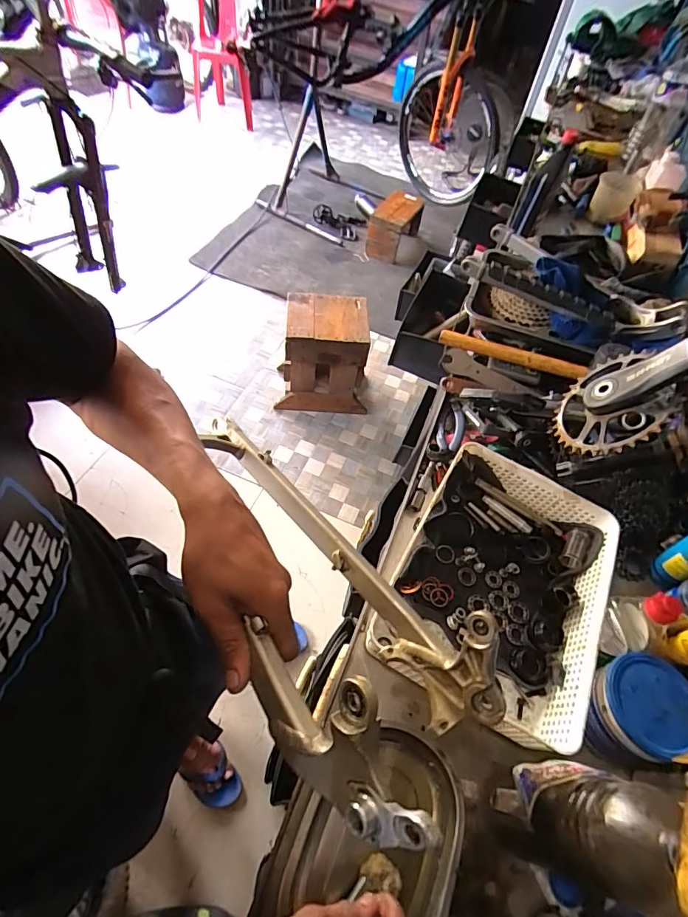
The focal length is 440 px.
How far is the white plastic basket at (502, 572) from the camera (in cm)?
58.3
